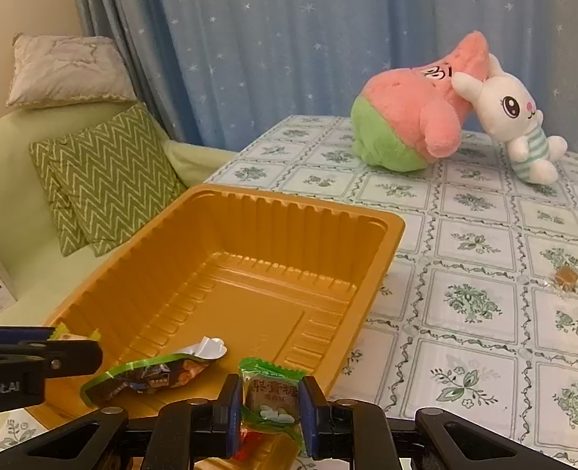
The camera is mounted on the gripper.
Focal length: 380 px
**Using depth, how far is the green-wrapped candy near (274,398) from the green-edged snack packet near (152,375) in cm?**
15.9 centimetres

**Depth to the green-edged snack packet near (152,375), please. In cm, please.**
25.1 centimetres

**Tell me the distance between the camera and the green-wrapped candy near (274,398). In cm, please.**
12.9 centimetres

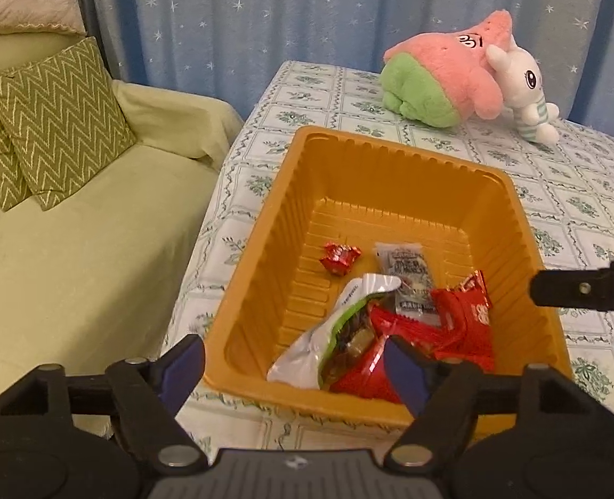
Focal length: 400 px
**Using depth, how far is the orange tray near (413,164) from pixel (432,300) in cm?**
14.9 centimetres

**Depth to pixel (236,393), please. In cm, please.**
17.7 centimetres

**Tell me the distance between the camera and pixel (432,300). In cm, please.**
27.5 centimetres

